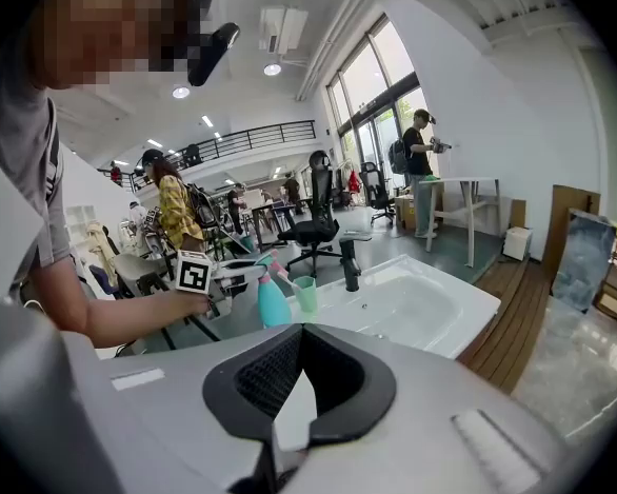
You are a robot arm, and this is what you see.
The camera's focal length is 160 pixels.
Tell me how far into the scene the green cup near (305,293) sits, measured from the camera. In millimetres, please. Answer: That's 447 millimetres.
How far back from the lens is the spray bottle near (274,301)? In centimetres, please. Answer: Approximately 38.1 centimetres.
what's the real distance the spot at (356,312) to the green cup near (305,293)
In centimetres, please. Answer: The distance is about 15.9 centimetres.
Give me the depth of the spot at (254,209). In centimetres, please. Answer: Approximately 235.1 centimetres.
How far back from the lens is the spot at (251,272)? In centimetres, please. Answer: About 34.2 centimetres from the camera.
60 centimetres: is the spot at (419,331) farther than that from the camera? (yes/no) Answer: No.
